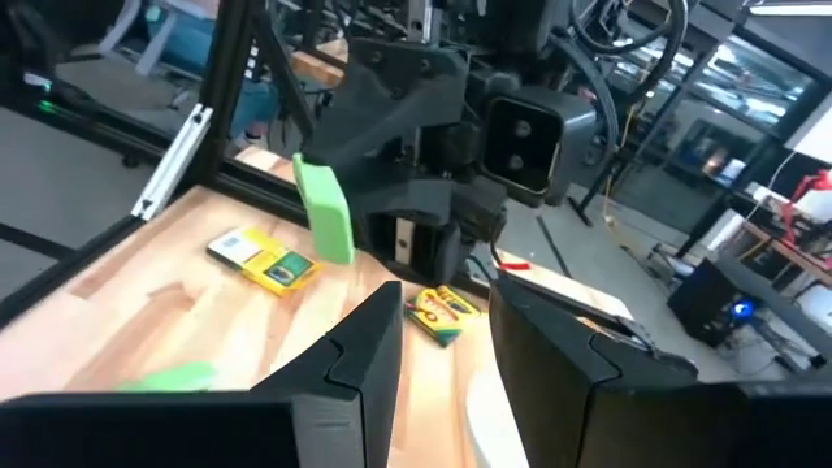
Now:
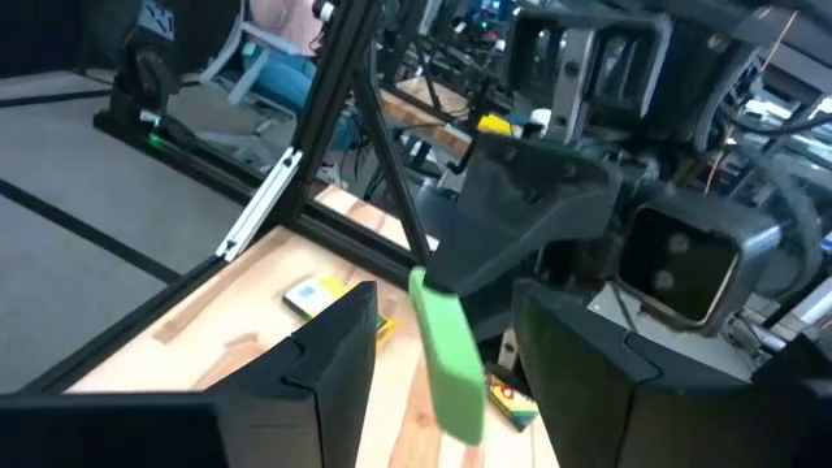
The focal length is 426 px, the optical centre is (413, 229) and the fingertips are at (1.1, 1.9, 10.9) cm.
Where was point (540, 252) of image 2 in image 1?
[416, 148]
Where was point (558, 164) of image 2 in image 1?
[415, 61]
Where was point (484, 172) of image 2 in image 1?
[356, 74]
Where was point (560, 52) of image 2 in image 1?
out of view
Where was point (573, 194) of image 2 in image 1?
[430, 85]
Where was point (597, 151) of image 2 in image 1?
[451, 50]
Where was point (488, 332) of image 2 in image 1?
[369, 206]
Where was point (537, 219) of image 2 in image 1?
[399, 105]
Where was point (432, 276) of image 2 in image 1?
[308, 153]
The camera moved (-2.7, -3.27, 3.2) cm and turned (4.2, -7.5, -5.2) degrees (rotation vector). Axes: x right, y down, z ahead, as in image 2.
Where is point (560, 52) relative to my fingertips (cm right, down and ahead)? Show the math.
Match in image 1: out of view, so can't triangulate
Estimated depth ≈ 16.6 cm
Right of the camera = (x − centre x) × depth ÷ focal length = (560 − 413) × 16.6 ÷ 426 = 5.7 cm
Down from the camera = (y − centre y) × depth ÷ focal length = (52 − 229) × 16.6 ÷ 426 = -6.9 cm
From the fingertips = (right, down, depth) − fingertips = (5.7, -6.9, 16.6) − (1.1, 1.9, 10.9) = (4.6, -8.8, 5.7) cm
Between the fingers? no
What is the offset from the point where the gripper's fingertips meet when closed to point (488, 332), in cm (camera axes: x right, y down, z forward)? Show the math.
Match in image 1: (369, 206)
Lens distortion: small
Corrected for the turn = (369, 206) rotated by (-4.2, 7.5, 5.2) degrees = (426, 236)
Parallax in y = 236 − 332 = -96 px
Pixels from centre = 236 − 229 = 7 px
Depth = (focal length × move down − pixels from centre × move ahead) ÷ parallax = (426 × (-3.27) − 7 × 3.2) ÷ (-96) = (-1393.02 − 22.4) ÷ (-96) = -1415.42 ÷ (-96) = 14.7 cm
Right of the camera = (x − centre x) × depth ÷ focal length = (488 − 413) × 14.7 ÷ 426 = 2.6 cm
Down from the camera = (y − centre y) × depth ÷ focal length = (332 − 229) × 14.7 ÷ 426 = 3.6 cm
From the fingertips = (right, down, depth) − fingertips = (2.6, 3.6, 14.7) − (1.1, 1.9, 10.9) = (1.5, 1.7, 3.8) cm
Between the fingers? no
